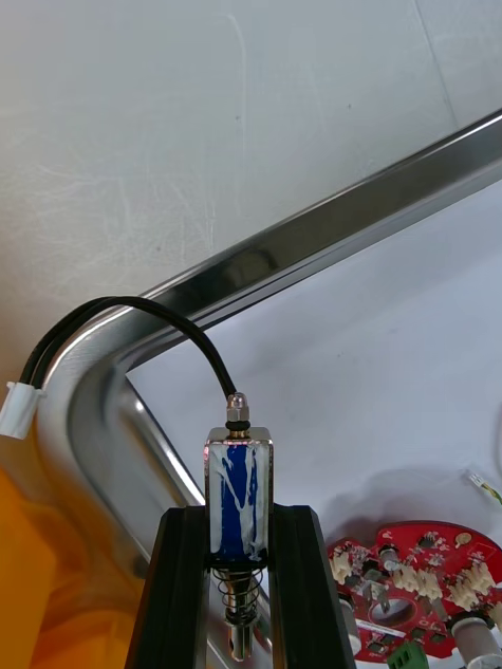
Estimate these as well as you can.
Depth-wise, the point at (419, 468) exceeds the point at (119, 301) by 5.9 centimetres.
Along the camera's viewing axis, the point at (218, 47) is 12.5 centimetres out.
Straight-line distance, the point at (400, 527) to the point at (58, 487): 12.4 centimetres.
